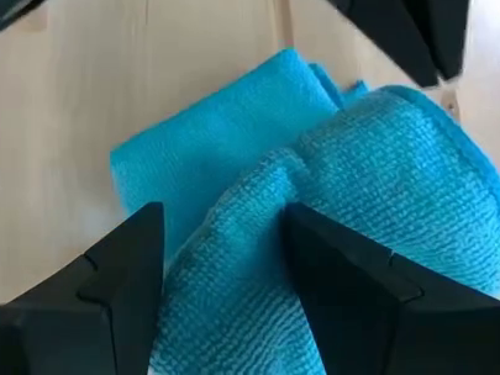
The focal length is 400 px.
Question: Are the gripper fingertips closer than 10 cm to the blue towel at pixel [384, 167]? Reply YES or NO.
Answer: YES

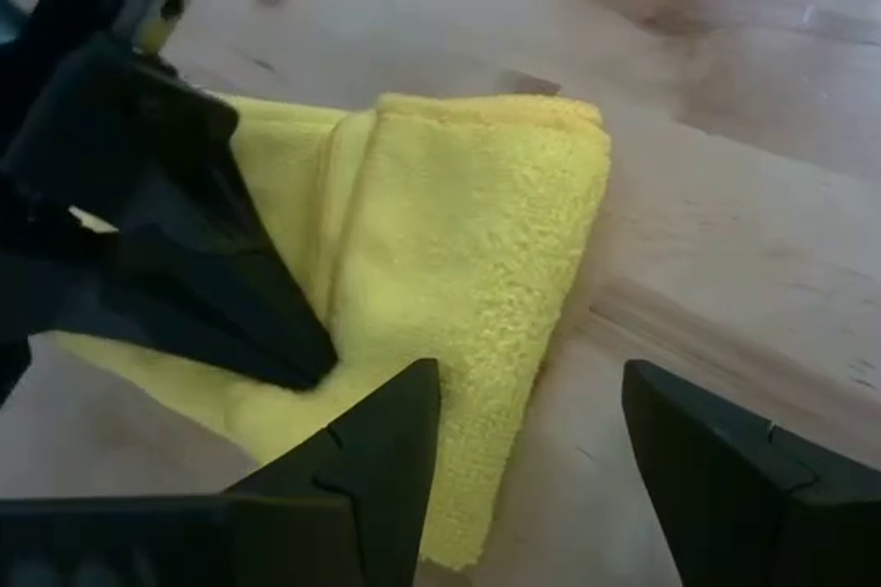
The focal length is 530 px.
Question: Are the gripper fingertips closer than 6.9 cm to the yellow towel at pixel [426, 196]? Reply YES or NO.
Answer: YES

